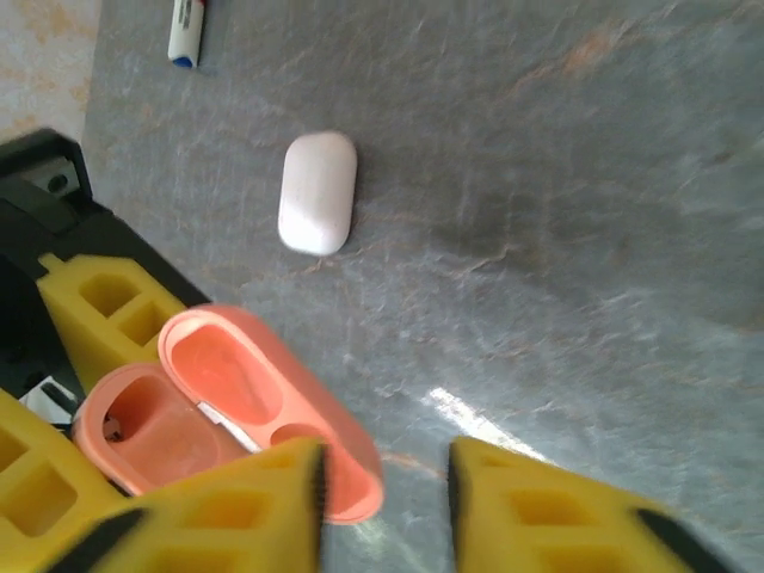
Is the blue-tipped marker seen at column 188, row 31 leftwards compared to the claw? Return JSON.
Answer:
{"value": true}
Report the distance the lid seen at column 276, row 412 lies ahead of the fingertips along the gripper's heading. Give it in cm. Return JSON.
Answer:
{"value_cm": 0.8}
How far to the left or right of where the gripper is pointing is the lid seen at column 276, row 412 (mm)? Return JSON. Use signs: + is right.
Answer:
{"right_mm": -24}
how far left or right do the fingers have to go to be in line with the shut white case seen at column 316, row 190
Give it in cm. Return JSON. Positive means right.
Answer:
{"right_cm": -3.3}
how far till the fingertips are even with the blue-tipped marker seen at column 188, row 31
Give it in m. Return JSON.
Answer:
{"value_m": 0.304}
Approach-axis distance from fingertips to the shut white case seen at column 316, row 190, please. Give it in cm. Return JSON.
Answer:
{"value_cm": 14.8}
